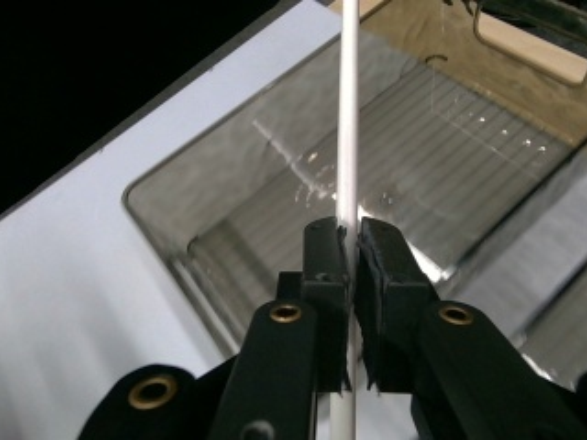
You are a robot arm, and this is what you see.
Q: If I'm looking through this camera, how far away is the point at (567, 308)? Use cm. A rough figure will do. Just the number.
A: 21
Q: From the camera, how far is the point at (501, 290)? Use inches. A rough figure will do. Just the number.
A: 9
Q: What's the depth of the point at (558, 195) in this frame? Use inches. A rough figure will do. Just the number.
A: 9
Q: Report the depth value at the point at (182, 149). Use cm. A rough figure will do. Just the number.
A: 24
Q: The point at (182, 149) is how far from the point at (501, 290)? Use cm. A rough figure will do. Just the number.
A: 20
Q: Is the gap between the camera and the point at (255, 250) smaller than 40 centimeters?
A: Yep.
